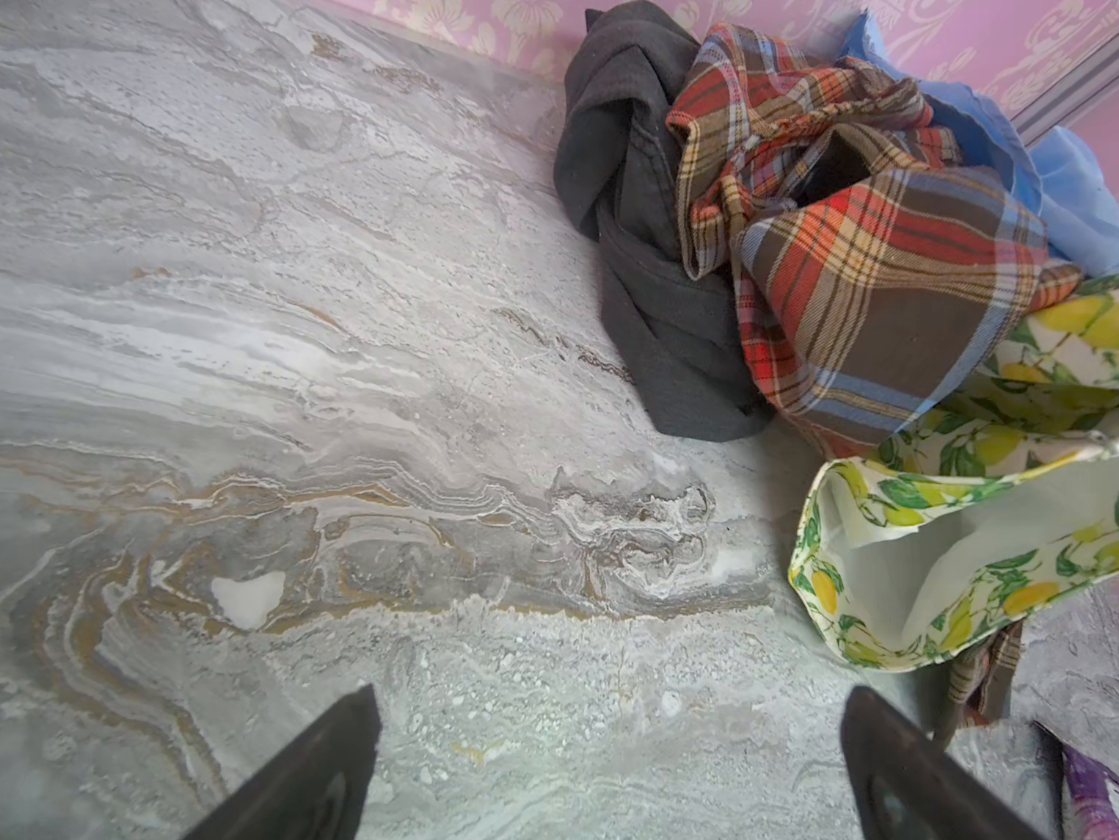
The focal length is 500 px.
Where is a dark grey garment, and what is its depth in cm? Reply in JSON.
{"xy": [671, 316], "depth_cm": 26.9}
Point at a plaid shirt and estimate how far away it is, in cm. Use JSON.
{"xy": [881, 246], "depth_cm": 21.0}
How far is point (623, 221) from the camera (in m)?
0.276
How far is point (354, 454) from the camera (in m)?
0.207
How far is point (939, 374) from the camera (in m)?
0.205
